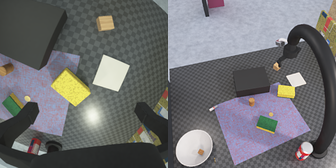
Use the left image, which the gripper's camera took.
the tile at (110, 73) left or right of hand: Right
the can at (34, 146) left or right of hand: Left
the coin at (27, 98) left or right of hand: Left
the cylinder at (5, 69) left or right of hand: Left
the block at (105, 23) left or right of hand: Right
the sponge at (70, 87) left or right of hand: Left
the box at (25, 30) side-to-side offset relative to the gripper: Left: 13 cm
